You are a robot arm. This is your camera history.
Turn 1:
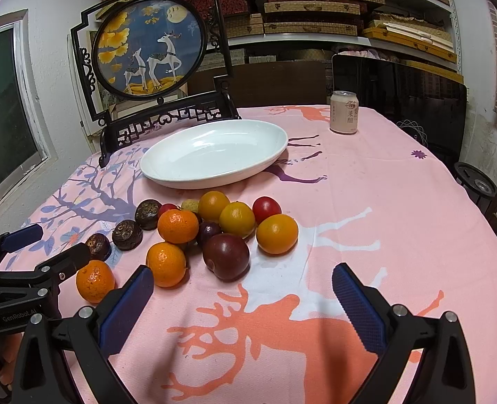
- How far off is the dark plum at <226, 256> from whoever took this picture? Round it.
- About 17 centimeters.
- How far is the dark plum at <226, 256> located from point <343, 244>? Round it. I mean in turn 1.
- About 12 centimeters.
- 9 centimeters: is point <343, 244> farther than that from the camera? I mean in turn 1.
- Yep.
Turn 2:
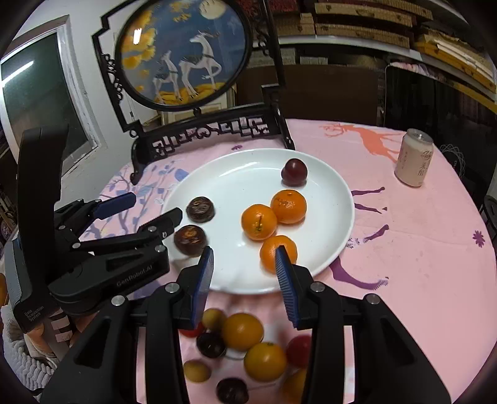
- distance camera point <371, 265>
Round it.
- About 18 centimeters.
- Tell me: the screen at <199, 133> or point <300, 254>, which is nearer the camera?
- Point <300, 254>.
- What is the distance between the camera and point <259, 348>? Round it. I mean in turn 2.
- About 12 centimeters.
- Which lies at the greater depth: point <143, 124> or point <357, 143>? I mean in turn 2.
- Point <143, 124>.
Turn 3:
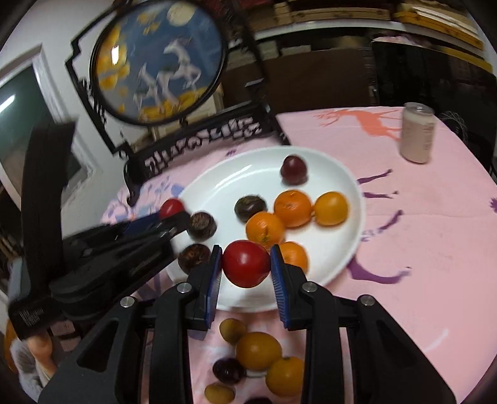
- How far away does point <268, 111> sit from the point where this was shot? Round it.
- About 36 centimeters.
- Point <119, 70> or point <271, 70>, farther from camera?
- Point <271, 70>.
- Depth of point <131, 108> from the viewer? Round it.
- About 33 centimeters.
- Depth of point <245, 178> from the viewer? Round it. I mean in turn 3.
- About 32 centimeters.
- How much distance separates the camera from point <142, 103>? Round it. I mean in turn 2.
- About 35 centimeters.
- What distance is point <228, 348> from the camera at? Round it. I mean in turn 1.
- About 13 centimeters.
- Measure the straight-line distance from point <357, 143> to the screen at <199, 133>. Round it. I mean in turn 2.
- About 37 centimeters.
